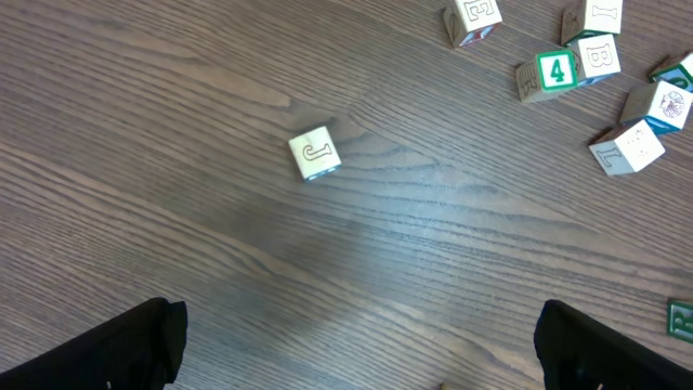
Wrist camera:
| the surface at (370, 241) distance to camera | 28.5 cm. |
| the surface at (654, 320) distance to camera | 29.6 cm. |
| the surface at (263, 220) distance to camera | 28.1 cm. |
